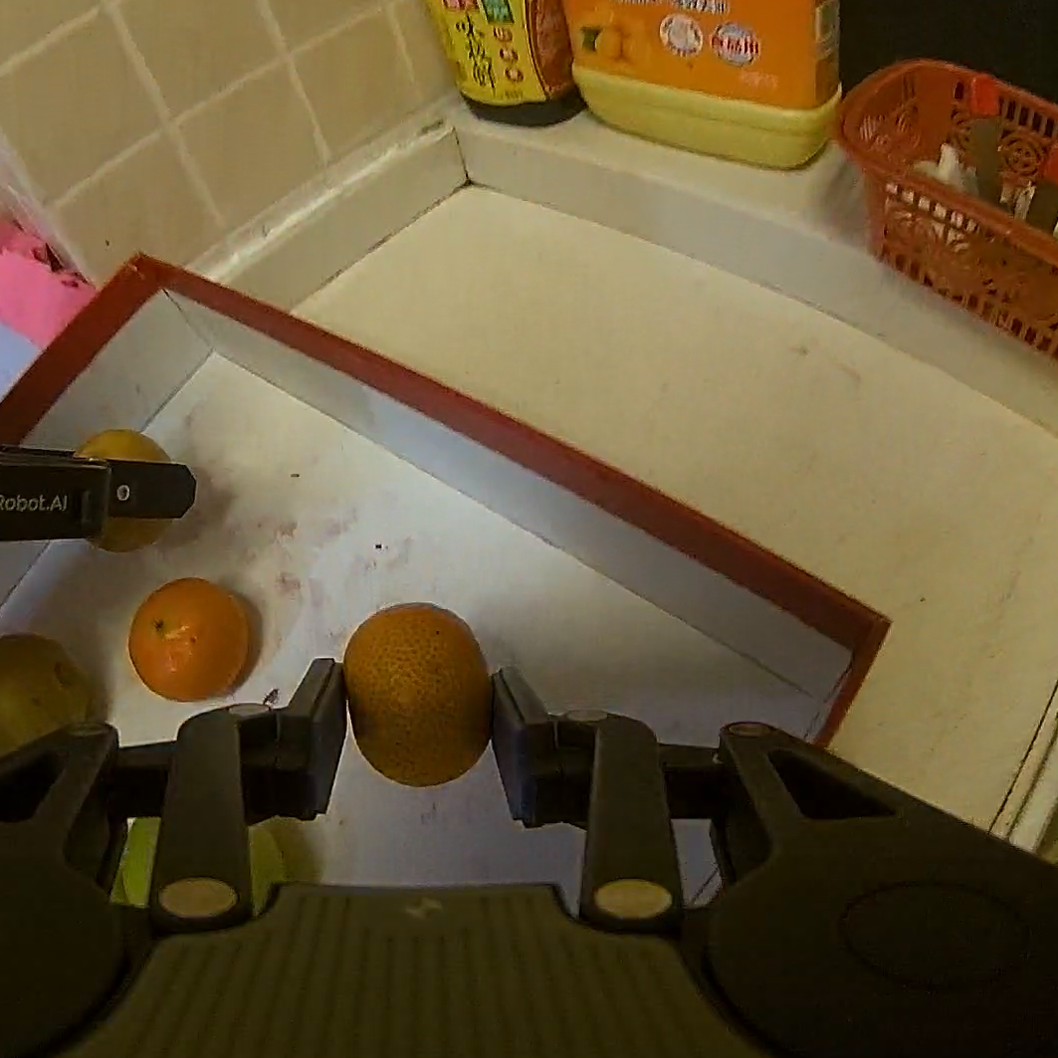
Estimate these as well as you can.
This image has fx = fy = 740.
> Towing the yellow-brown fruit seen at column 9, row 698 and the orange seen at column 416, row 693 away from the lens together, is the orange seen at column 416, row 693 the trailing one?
yes
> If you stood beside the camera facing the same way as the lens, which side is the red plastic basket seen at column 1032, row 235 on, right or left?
right
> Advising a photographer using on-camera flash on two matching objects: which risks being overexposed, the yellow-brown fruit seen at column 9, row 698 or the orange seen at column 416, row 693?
the orange
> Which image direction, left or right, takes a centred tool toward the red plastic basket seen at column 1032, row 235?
right
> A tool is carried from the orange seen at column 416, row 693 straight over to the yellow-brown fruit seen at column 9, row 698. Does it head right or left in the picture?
left
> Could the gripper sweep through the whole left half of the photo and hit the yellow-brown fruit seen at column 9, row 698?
yes
